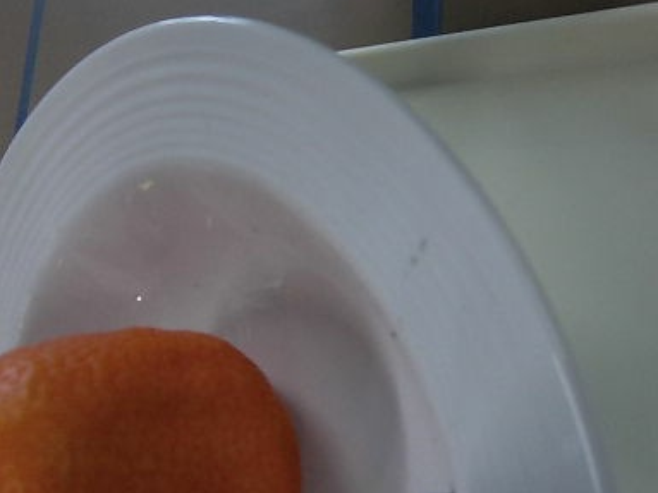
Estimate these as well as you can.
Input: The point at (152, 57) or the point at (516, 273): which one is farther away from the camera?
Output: point at (152, 57)
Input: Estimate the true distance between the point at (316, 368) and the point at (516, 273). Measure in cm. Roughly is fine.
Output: 7
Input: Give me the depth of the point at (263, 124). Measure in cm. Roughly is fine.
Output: 14
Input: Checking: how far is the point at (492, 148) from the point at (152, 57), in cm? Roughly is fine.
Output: 10
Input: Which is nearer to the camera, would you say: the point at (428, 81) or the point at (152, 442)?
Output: point at (152, 442)
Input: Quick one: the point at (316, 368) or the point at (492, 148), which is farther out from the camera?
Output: point at (492, 148)
